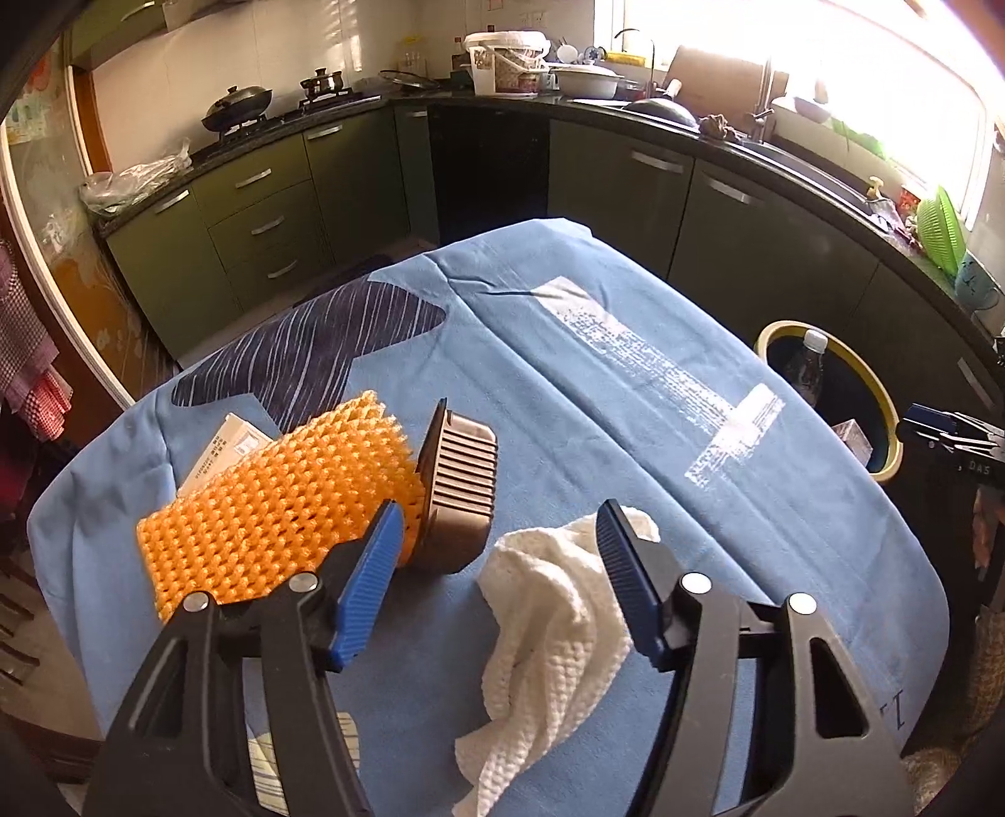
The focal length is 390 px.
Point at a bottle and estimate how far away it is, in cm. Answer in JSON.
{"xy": [804, 370], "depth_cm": 37.2}
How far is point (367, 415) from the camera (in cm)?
16.9
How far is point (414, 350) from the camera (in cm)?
26.8
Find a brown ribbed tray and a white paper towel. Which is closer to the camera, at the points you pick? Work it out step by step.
Brown ribbed tray: pixel (458, 455), depth ≈ 15.0 cm
White paper towel: pixel (563, 642), depth ≈ 12.0 cm
Compare the depths: 12.0 < 15.0
Closer: white paper towel
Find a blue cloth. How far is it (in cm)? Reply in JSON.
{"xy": [605, 384], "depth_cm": 25.0}
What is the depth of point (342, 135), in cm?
117.3
